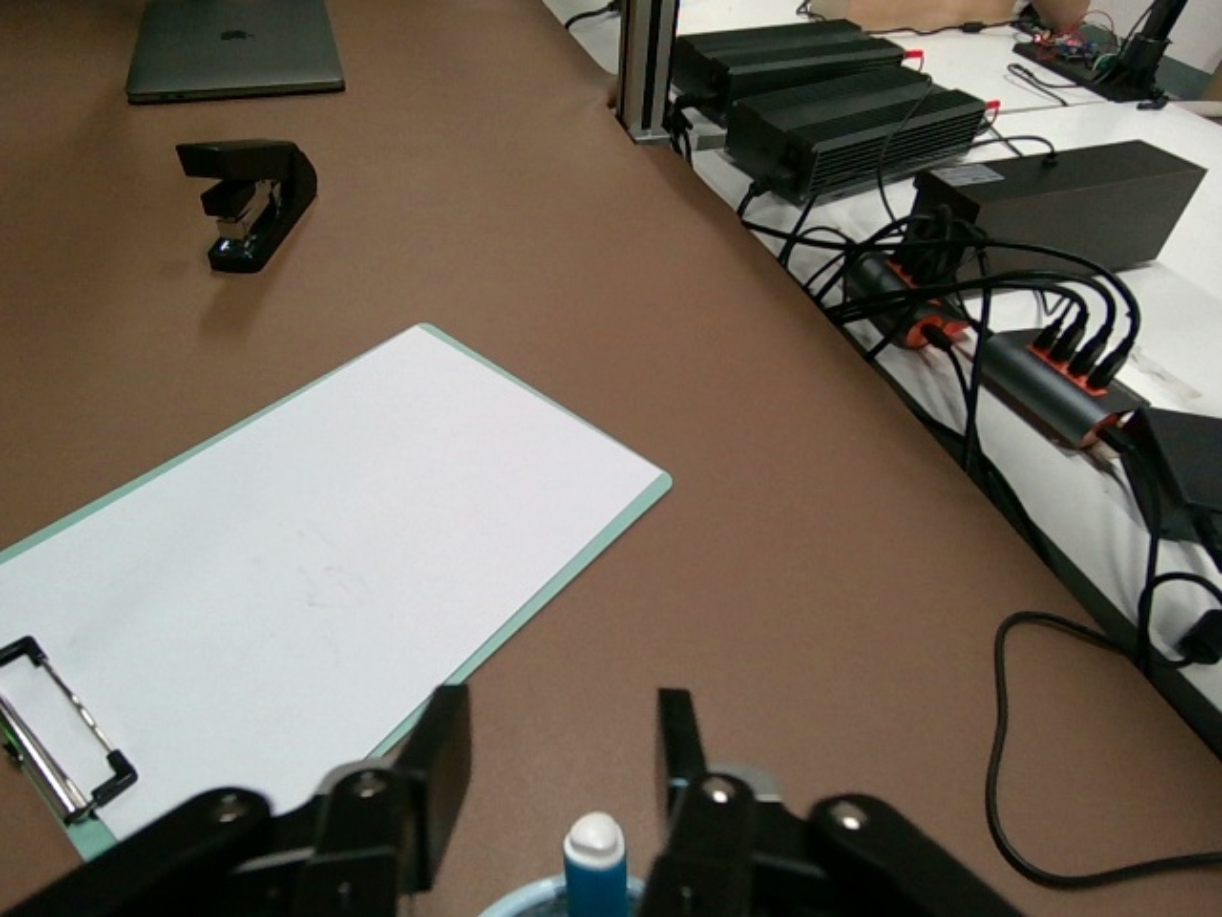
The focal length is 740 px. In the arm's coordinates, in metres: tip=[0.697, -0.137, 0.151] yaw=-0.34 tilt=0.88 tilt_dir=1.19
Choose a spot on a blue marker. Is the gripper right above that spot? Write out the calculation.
Blue marker: pixel (594, 866)
Spot straight below the gripper: (567, 903)
Error right in the picture ≈ 0.007 m
Error up in the picture ≈ -0.018 m (as if seen from straight overhead; perspective puts the point's pixel above the landing spot)
Picture right, in the arm's axes = (cos(yaw), sin(yaw)) = (cos(-0.34), sin(-0.34)) = (0.943, -0.333)
Picture up, in the arm's axes = (-sin(yaw), cos(yaw)) = (0.333, 0.943)
Move = error right · picture right + error up · picture up = 0.007 · (0.943, -0.333) + (-0.018) · (0.333, 0.943) = (0.001, -0.019) m
Target = tip + move = (0.697, -0.137) + (0.001, -0.019) = (0.698, -0.156) m
Distance to move = √(0.001² + (-0.019)²) = 0.019 m
Lined up (within 0.02 m)? 0.019 < 0.02, so yes
